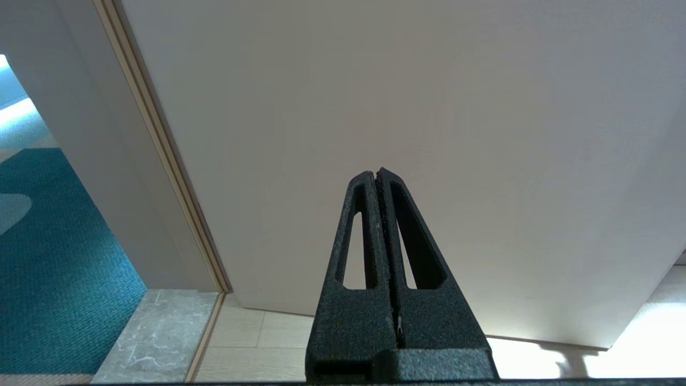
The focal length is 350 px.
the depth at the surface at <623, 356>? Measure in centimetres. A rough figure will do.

84 cm

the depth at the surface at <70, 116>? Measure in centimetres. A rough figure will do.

72 cm

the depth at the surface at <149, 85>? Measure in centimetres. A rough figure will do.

63 cm

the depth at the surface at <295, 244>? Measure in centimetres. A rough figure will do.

80 cm

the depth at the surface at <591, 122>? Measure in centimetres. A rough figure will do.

53 cm

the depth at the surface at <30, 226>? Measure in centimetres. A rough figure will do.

140 cm

